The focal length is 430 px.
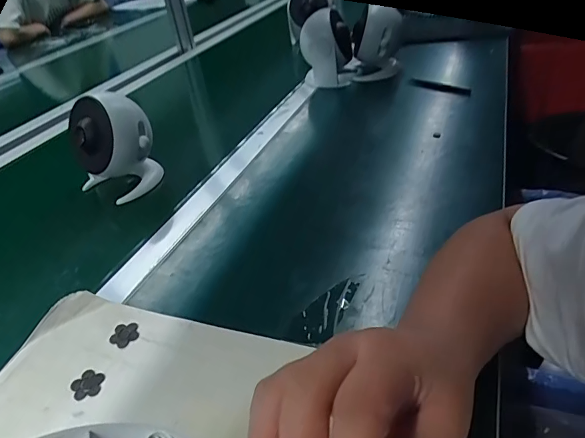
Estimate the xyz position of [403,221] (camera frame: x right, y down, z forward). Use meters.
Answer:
(0.127, 0.003, 0.488)

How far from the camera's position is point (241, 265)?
0.454 meters

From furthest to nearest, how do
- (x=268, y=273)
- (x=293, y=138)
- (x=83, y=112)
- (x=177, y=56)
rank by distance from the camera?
(x=177, y=56) → (x=293, y=138) → (x=83, y=112) → (x=268, y=273)

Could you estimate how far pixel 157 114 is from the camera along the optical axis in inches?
55.24

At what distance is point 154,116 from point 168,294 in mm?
1110

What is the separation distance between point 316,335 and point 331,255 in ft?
0.327

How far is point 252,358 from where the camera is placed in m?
0.368

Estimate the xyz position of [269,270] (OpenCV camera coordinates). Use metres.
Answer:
(-0.024, 0.053, 0.443)

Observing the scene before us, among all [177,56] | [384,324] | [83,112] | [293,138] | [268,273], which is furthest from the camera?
[177,56]

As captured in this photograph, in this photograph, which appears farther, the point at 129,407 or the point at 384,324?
the point at 384,324

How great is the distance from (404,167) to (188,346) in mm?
364

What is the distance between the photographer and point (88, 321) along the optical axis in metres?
0.410

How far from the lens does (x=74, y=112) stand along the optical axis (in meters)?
0.588

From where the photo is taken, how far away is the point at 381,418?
0.466 feet

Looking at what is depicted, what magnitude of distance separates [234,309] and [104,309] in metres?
0.131

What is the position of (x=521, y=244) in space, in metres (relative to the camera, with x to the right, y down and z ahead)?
(0.162, 0.018, 0.304)

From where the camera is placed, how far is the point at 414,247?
45.0 cm

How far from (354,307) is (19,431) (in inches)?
11.42

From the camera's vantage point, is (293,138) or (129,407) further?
(293,138)

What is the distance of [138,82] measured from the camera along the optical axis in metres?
1.331

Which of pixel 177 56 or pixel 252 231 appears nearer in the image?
pixel 252 231

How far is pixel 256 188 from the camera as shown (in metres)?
0.588

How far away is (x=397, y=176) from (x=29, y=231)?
1.684 feet
